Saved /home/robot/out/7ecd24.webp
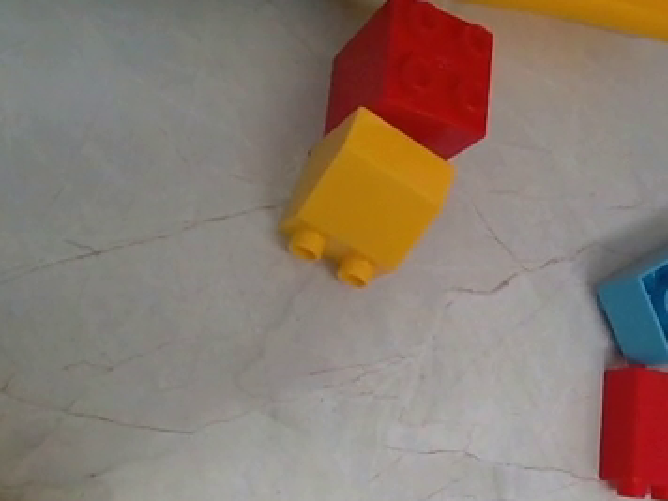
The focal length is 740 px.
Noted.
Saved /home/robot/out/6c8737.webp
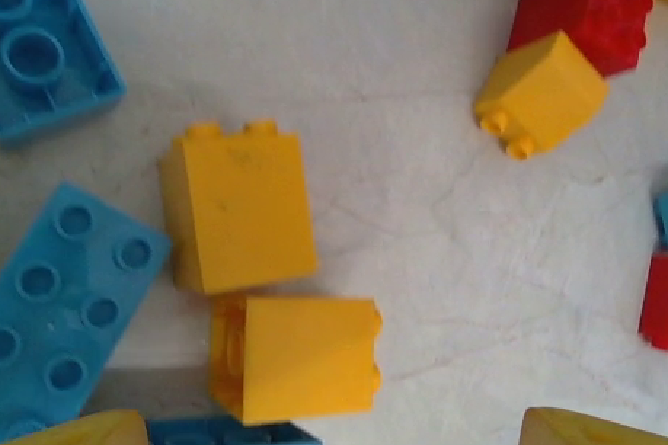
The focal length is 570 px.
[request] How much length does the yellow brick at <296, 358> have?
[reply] About 4.9 centimetres
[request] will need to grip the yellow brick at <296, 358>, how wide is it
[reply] About 3.2 centimetres
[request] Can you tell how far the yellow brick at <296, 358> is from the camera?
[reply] About 15.0 centimetres
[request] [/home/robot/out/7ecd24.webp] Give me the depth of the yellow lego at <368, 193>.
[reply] About 19.1 centimetres
